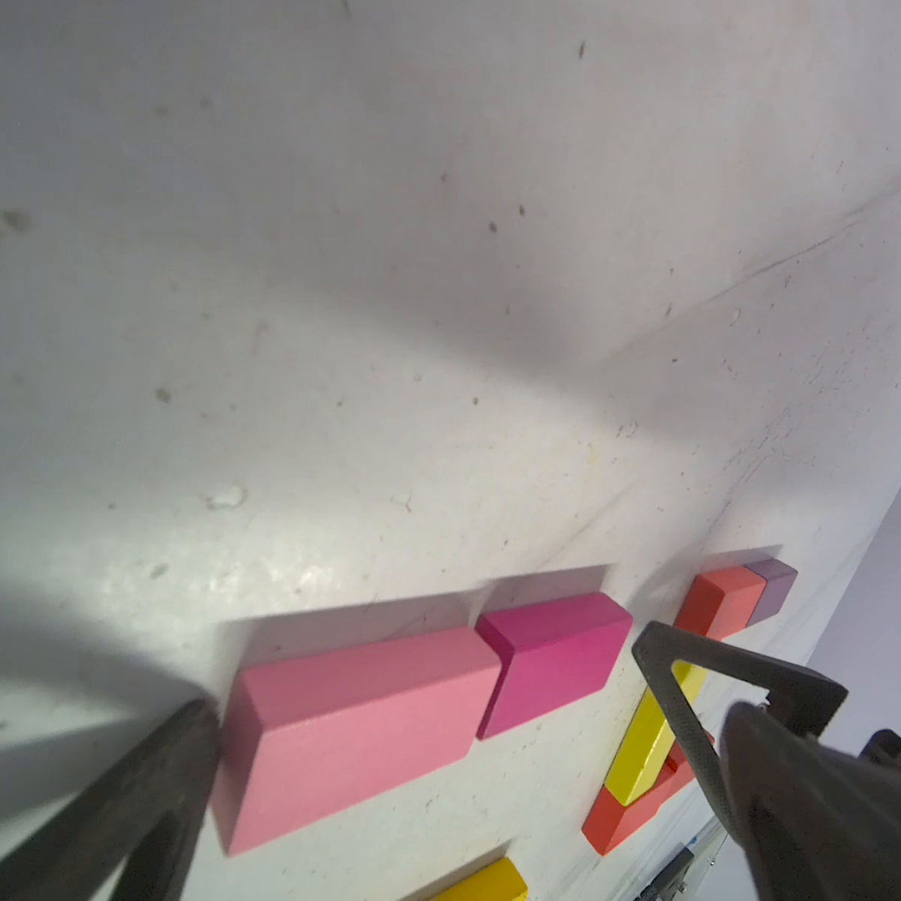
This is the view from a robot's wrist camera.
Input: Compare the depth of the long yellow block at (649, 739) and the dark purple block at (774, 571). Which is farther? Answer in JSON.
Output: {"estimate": "dark purple block"}
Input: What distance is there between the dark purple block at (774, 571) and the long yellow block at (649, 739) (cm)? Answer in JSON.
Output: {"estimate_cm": 11.7}
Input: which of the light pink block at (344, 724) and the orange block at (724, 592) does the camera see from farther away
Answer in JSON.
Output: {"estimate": "orange block"}
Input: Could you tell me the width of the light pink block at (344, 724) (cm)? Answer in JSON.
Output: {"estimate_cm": 3.3}
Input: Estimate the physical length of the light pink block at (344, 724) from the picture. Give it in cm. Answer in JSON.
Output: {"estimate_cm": 6.2}
